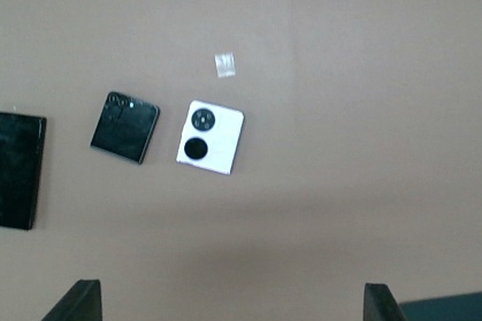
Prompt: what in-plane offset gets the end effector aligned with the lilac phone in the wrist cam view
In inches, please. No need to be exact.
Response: Left: 2 inches; up: 0 inches.

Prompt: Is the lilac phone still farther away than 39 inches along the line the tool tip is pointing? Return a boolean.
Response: False

